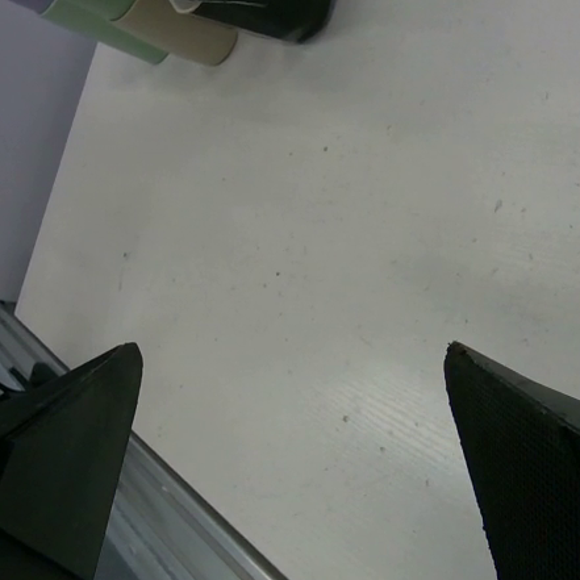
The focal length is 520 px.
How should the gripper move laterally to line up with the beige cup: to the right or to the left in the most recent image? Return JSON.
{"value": "left"}

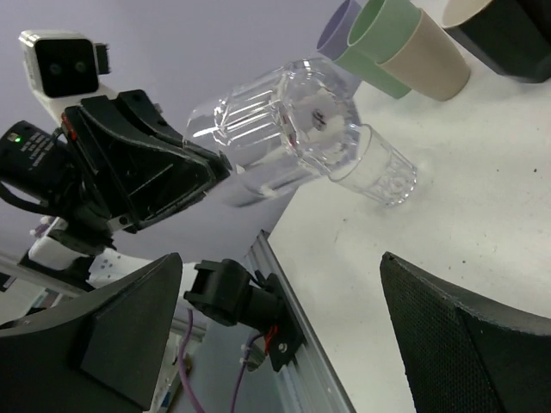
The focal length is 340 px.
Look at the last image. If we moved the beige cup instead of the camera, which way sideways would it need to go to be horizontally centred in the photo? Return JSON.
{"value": "left"}

